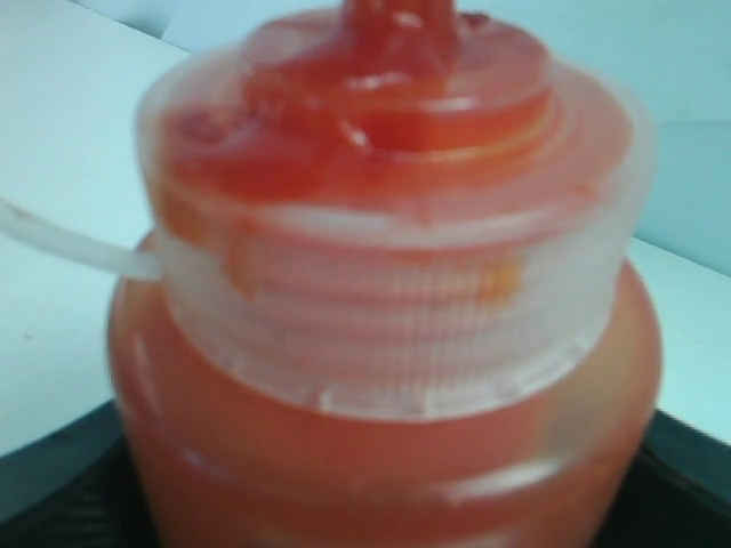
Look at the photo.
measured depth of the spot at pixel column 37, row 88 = 0.494 meters
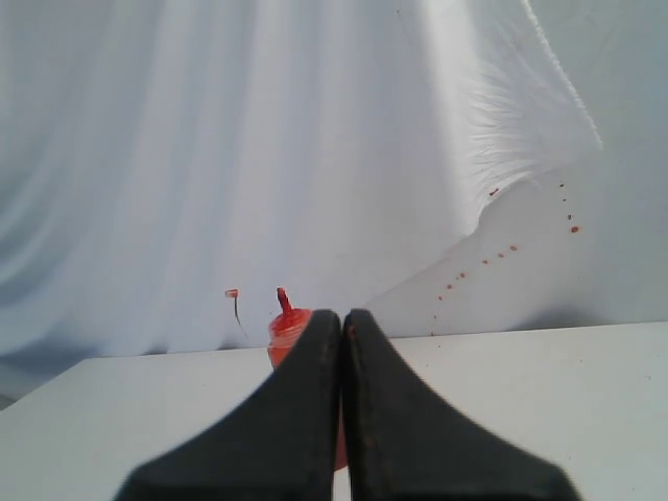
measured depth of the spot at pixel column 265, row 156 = 0.815 meters
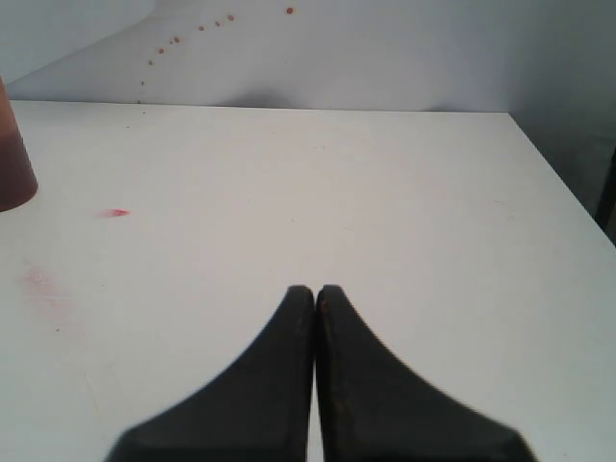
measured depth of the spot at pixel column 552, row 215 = 0.484 meters
